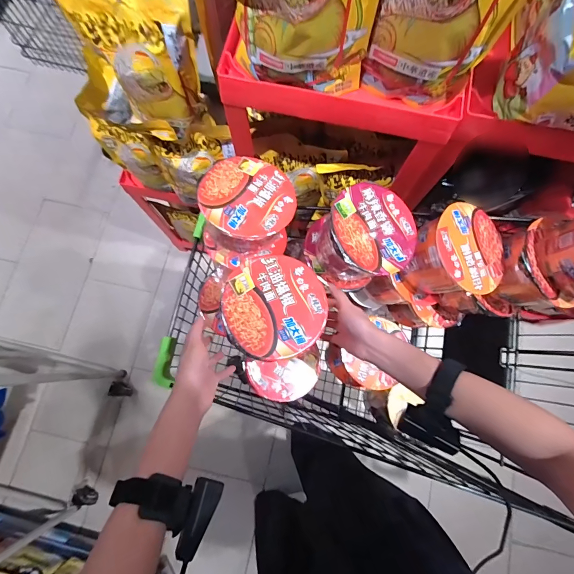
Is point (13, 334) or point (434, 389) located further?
point (13, 334)

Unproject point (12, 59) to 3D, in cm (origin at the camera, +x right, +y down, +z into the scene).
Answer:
(-134.3, -111.1, 162.5)

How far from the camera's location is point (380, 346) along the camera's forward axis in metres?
0.436

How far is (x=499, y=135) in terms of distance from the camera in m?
0.547

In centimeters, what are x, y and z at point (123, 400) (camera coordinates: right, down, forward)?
(-64.3, 44.5, 130.6)

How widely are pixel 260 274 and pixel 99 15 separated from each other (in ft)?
1.510

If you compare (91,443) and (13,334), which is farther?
(13,334)

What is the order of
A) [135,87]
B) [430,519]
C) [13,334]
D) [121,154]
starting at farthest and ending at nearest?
[13,334] → [121,154] → [135,87] → [430,519]

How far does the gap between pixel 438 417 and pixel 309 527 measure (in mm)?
293

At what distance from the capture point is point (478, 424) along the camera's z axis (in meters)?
0.361

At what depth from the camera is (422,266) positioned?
546 millimetres

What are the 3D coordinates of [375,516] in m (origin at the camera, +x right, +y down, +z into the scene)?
(0.122, 0.318, 0.461)

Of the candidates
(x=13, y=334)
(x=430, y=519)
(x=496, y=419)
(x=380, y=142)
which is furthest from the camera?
(x=13, y=334)

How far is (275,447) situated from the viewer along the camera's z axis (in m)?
1.295

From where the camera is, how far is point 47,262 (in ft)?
4.552

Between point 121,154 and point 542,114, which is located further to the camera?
point 121,154

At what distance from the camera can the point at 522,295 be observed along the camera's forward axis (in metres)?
0.559

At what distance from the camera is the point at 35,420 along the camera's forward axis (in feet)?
4.332

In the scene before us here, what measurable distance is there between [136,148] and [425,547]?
2.800 feet

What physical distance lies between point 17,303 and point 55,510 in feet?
2.727

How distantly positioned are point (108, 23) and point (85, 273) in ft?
3.796

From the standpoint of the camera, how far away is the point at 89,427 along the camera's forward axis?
137.5 centimetres

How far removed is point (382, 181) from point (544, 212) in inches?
12.83
